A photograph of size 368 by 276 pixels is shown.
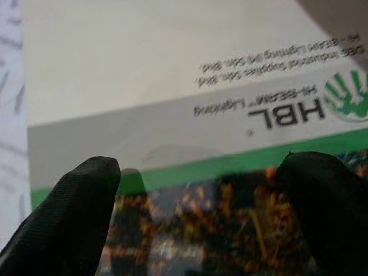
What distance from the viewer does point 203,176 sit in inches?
4.67

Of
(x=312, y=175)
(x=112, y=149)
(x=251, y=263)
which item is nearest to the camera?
(x=312, y=175)

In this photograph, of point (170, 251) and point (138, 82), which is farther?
point (138, 82)

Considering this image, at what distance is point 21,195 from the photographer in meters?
0.14

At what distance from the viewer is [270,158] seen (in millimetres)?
116

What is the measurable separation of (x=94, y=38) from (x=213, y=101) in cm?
7.9

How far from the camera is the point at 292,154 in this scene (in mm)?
97

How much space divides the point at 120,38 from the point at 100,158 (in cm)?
8.1

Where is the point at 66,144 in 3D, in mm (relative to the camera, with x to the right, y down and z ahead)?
(-62, 4, 136)

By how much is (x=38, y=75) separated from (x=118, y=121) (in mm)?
60

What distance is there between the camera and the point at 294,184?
0.09m

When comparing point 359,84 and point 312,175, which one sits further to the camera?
point 359,84

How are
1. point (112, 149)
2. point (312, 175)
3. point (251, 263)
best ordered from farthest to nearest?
1. point (112, 149)
2. point (251, 263)
3. point (312, 175)

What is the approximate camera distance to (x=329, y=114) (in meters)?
0.12

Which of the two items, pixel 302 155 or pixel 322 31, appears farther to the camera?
pixel 322 31

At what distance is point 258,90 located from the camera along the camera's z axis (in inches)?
4.99

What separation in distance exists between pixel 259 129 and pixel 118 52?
8.7 cm

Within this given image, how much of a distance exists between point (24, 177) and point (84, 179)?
0.09 metres

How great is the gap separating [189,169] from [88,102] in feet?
0.22

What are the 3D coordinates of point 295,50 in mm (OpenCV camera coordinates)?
(56, -44, 130)

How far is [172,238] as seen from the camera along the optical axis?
114 mm

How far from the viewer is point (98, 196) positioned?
0.251 feet

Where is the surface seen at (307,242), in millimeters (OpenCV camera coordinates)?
(41, 35, 85)
